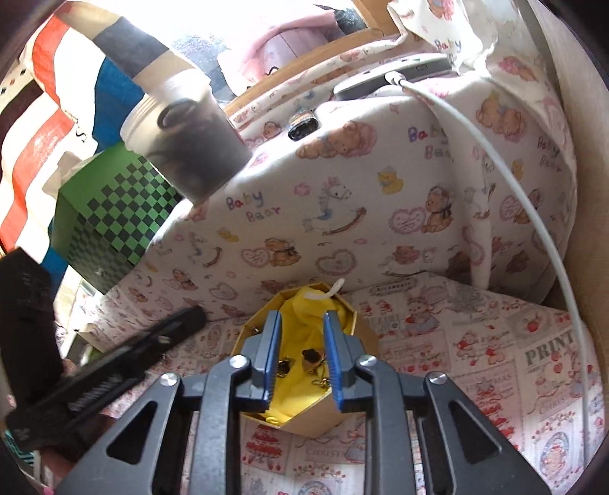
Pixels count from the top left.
Query: How far is the spot at pixel column 363, row 388 from where the picture was taken, in centimetres? Round it. Spell it out.
Result: seven centimetres
Query: In this photo, does the spot at pixel column 294, row 121 lie less than 6.6 centimetres from the point the shot was taken from? Reply YES or NO.
Result: NO
Query: Can you tell me which is farther away, the spot at pixel column 200, row 110 or the spot at pixel column 216, row 267?
Result: the spot at pixel column 216, row 267
